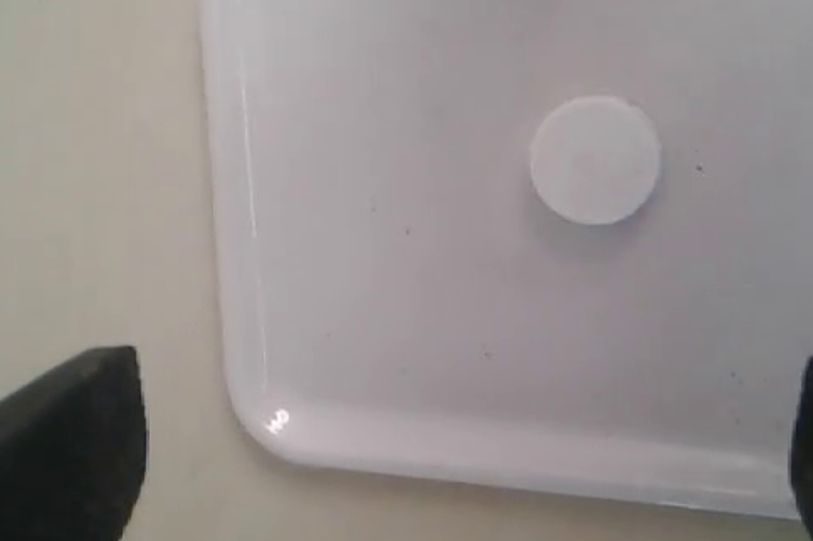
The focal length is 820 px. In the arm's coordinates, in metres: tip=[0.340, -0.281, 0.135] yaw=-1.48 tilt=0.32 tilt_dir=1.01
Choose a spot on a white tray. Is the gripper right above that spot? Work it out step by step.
White tray: pixel (797, 4)
Where the gripper would land: (593, 221)
Error right in the picture ≈ 0.055 m
Error up in the picture ≈ 0.066 m
Picture right, in the arm's axes = (cos(yaw), sin(yaw)) = (cos(-1.48), sin(-1.48)) = (0.091, -0.996)
Picture up, in the arm's axes = (-sin(yaw), cos(yaw)) = (0.996, 0.091)
Move = error right × picture right + error up × picture up = 0.055 × (0.091, -0.996) + 0.066 × (0.996, 0.091) = (0.071, -0.049) m
Target = tip + move = (0.340, -0.281) + (0.071, -0.049) = (0.411, -0.330) m
Distance to move = √(0.071² + (-0.049)²) = 0.086 m
Lined up (within 0.02 m)? 0.086 ≥ 0.02, so no
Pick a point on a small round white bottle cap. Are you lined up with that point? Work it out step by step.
Small round white bottle cap: pixel (595, 150)
Where the gripper would land: (593, 221)
Error right in the picture ≈ -0.001 m
Error up in the picture ≈ 0.022 m
Picture right, in the arm's axes = (cos(yaw), sin(yaw)) = (cos(-1.48), sin(-1.48)) = (0.091, -0.996)
Picture up, in the arm's axes = (-sin(yaw), cos(yaw)) = (0.996, 0.091)
Move = error right × picture right + error up × picture up = -0.001 × (0.091, -0.996) + 0.022 × (0.996, 0.091) = (0.022, 0.003) m
Target = tip + move = (0.340, -0.281) + (0.022, 0.003) = (0.362, -0.278) m
Distance to move = √(0.022² + 0.003²) = 0.022 m
Lined up (within 0.02 m)? 0.022 ≥ 0.02, so no
